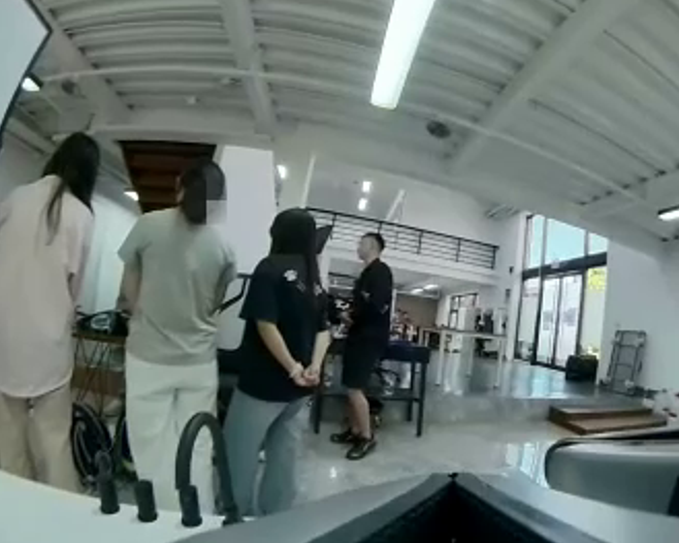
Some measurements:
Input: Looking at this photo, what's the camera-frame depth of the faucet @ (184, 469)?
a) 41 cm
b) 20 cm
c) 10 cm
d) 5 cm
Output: a
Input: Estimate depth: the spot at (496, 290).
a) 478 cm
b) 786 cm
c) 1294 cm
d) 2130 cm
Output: a
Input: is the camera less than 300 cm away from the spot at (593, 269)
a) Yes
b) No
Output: b
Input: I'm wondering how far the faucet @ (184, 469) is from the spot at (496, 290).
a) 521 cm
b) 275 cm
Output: a
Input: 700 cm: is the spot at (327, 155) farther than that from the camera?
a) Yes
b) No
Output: b
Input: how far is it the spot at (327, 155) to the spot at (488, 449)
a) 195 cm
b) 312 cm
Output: b
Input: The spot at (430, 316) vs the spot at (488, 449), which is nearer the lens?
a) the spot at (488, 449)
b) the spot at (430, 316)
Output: a
